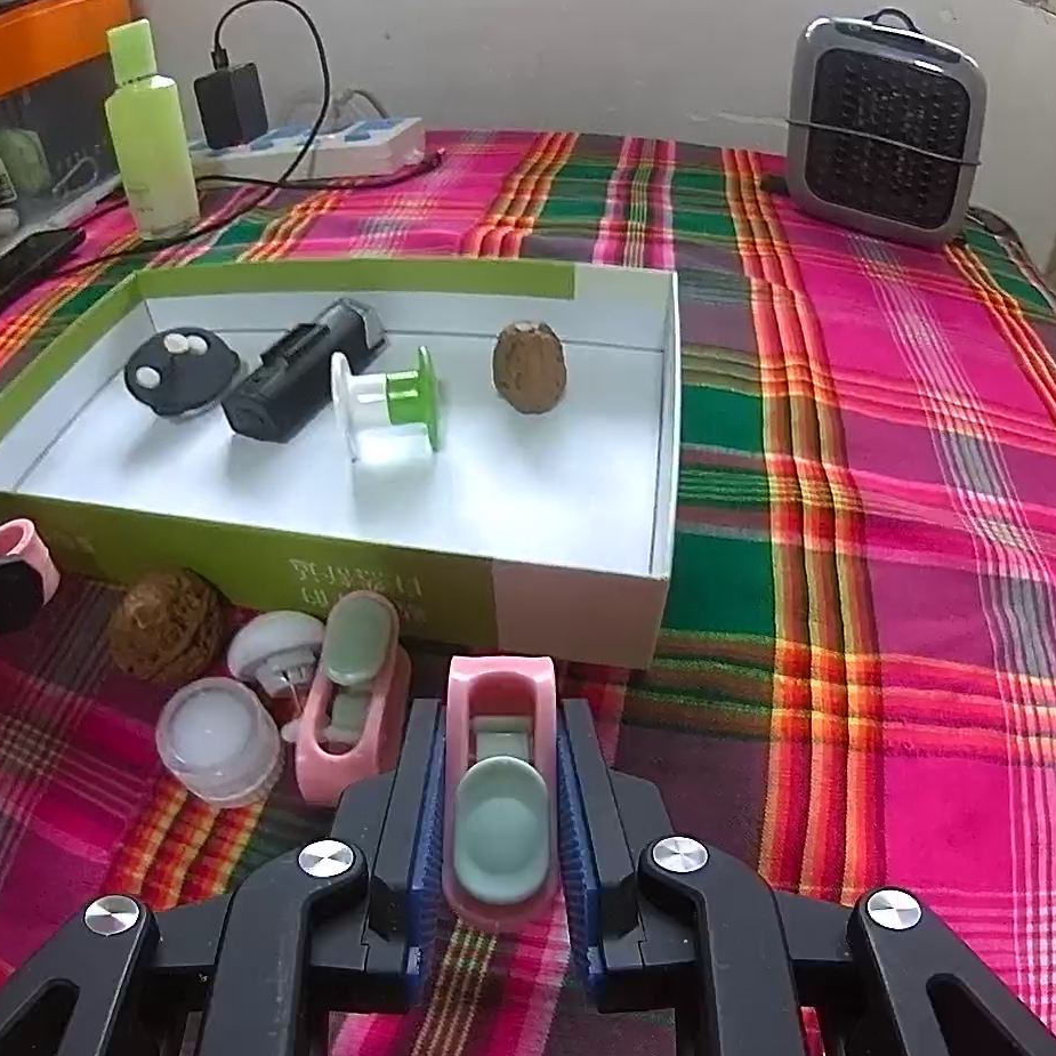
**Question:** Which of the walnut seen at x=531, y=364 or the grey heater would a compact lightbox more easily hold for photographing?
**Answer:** The walnut

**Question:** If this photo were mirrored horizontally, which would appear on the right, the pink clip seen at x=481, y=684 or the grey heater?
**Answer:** The pink clip

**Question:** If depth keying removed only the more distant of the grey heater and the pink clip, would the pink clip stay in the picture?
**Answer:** Yes

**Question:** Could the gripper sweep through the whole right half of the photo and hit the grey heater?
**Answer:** Yes

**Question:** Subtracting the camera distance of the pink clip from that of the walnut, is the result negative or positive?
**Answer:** Positive

